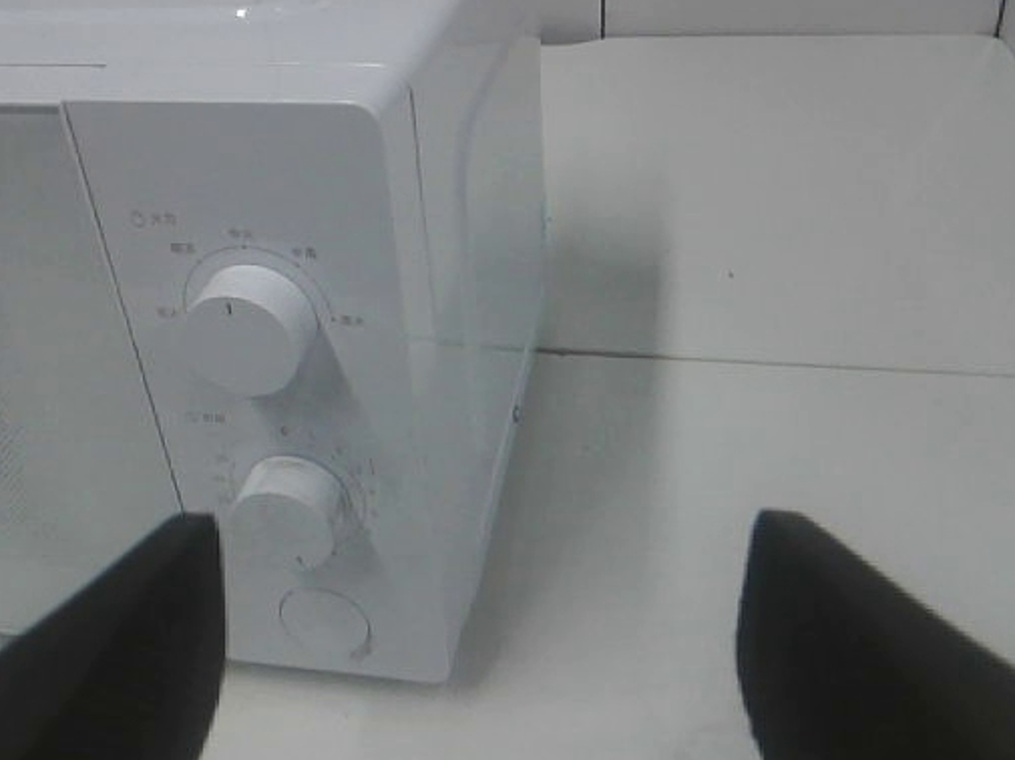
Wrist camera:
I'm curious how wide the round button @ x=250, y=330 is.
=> About 3.5 centimetres, judging by the image.
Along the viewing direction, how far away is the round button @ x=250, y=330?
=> Roughly 29.4 centimetres from the viewpoint.
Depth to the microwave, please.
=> Roughly 28.9 centimetres from the viewpoint.
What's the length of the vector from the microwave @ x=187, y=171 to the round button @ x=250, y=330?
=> Approximately 4.9 centimetres.
